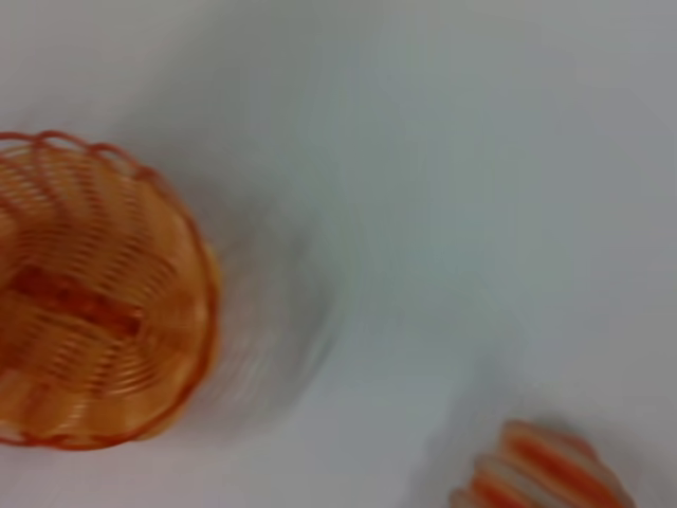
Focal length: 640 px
* **the surface at <106, 16> distance to camera (metres):** 0.39
* **the surface at <413, 61> distance from viewpoint (metres):** 0.34
* **measured distance the surface at <74, 436> to the surface at <376, 279> (metres):** 0.15
* **the surface at <252, 440> depth (metres):** 0.29
* **the surface at <74, 436> camera distance (metres):** 0.28
* **the surface at <83, 361> distance from lens (metres):** 0.31
* **3D distance between the surface at <83, 361> and the surface at <106, 16> (metres):** 0.21
